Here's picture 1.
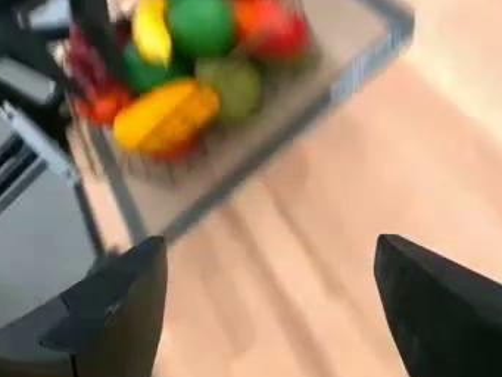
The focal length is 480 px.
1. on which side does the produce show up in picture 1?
left
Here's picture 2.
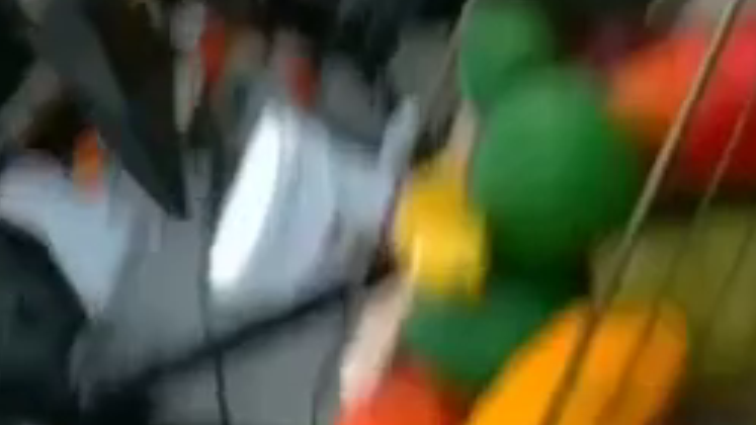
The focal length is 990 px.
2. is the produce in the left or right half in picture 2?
right
